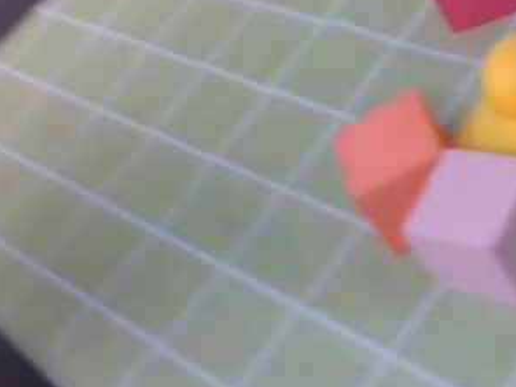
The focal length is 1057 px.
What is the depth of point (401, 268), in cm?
38.3
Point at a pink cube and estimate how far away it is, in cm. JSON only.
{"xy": [487, 223], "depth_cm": 32.9}
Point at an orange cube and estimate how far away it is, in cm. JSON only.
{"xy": [390, 163], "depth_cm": 36.5}
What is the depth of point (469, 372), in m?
0.348
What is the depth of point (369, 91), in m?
0.440
